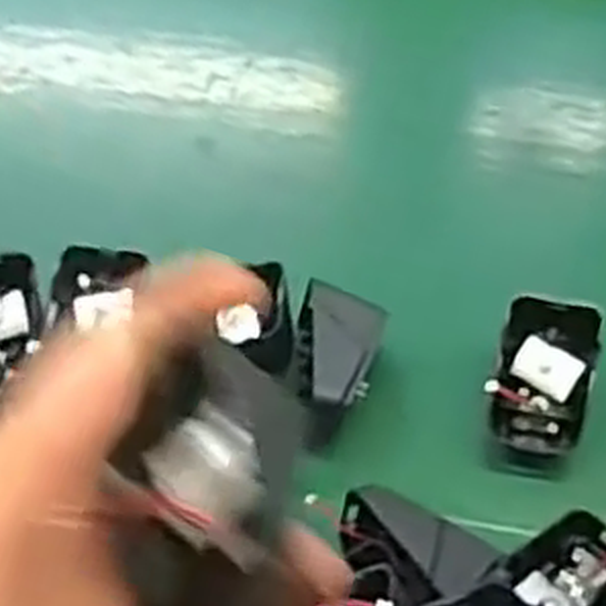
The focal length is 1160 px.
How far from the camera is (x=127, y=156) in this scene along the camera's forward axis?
0.666 metres

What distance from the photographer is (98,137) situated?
2.186ft

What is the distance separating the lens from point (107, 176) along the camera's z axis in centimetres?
67.5

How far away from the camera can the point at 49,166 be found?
26.78 inches

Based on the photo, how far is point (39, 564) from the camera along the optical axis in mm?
244

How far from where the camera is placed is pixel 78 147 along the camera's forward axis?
672mm

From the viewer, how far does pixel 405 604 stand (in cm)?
40.0

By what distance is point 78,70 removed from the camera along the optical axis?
26.94 inches
